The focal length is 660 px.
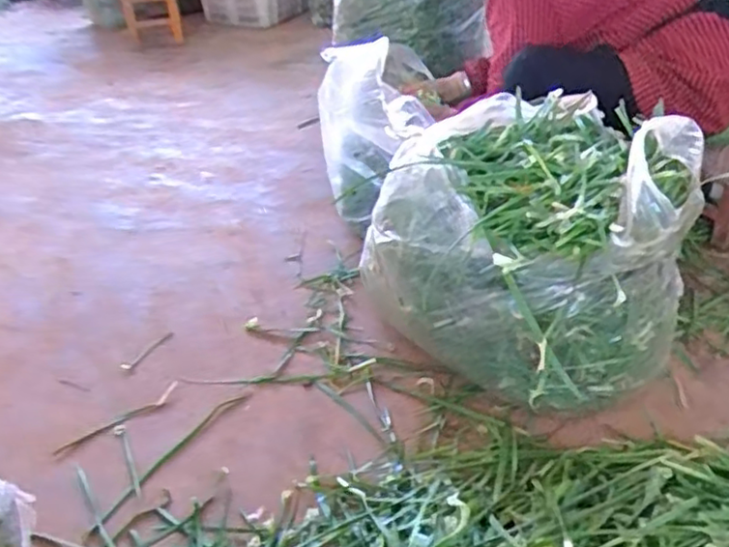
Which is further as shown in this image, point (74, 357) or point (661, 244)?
point (74, 357)

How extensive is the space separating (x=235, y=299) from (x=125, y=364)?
0.825 ft

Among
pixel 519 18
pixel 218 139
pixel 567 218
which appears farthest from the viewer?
pixel 218 139

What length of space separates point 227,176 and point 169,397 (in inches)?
32.86

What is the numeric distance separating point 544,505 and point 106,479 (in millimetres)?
662

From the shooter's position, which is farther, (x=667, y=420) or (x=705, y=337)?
(x=705, y=337)

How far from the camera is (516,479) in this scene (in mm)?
946

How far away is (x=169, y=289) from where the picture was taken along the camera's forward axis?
1.406 m

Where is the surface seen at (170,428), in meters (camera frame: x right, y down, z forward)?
(-0.322, 0.258, 1.101)

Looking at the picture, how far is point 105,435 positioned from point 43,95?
1.799 metres

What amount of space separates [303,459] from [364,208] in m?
0.647

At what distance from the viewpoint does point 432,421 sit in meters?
1.072

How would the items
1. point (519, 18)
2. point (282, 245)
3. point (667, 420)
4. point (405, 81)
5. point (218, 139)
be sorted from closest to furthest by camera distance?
point (667, 420), point (519, 18), point (282, 245), point (405, 81), point (218, 139)

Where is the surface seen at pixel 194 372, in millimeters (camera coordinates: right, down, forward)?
(-307, 179, 1199)

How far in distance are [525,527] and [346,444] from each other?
1.105ft

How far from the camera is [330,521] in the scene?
3.023ft

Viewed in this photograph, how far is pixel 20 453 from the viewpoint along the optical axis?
3.562ft

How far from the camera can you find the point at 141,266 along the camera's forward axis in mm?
1491

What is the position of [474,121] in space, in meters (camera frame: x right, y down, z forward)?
(0.177, -0.245, 1.069)

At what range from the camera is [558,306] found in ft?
3.030

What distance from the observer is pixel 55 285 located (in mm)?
1426

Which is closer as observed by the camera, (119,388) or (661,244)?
(661,244)

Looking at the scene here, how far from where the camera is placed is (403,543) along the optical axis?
0.840 metres
